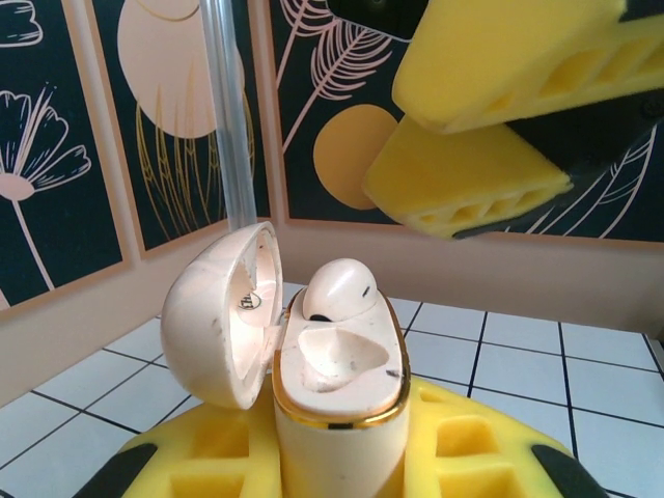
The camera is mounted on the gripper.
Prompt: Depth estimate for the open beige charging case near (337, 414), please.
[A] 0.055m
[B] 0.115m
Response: [A] 0.055m

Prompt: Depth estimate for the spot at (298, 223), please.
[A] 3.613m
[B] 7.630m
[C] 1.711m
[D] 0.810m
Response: [D] 0.810m

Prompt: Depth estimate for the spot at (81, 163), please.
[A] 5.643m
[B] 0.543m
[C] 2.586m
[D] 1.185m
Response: [B] 0.543m

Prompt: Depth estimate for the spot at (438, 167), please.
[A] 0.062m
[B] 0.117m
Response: [B] 0.117m

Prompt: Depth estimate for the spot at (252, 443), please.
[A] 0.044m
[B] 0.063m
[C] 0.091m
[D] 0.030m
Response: [B] 0.063m

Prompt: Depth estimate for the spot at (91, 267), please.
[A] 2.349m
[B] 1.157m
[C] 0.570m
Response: [C] 0.570m

